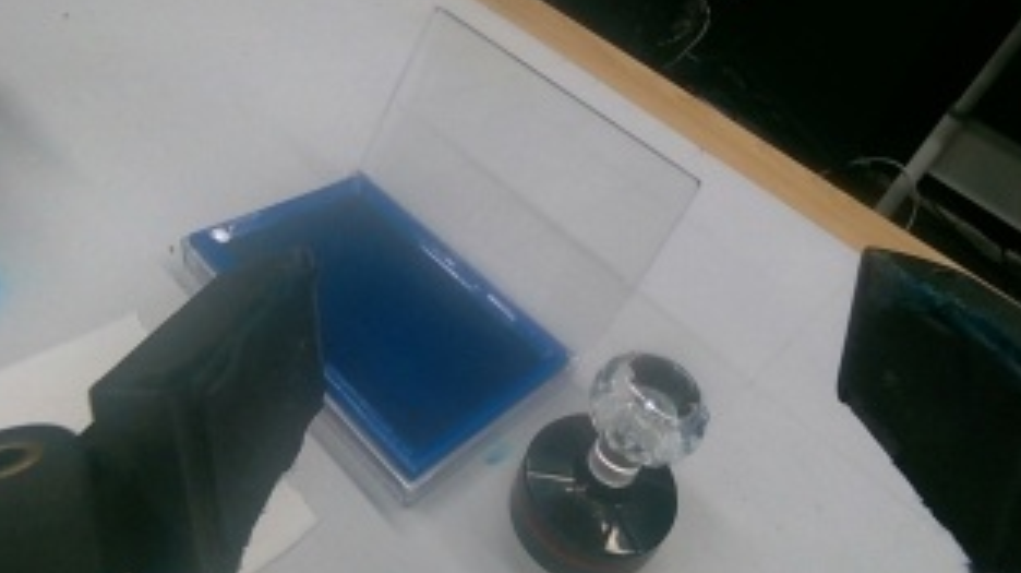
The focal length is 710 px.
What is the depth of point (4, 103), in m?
0.33
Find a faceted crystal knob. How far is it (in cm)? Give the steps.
Location: (649, 414)
Opposite edges: (593, 420), (708, 420)
Size in the image = 708 - 593 = 115 px
Physical size ~ 3.2 cm
Depth = focal length * physical size / size in the image = 710 * 3.2 / 115 = 19.8 cm
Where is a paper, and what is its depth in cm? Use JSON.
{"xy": [34, 391], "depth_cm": 22.9}
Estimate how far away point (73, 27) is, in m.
0.38
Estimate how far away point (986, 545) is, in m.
0.07
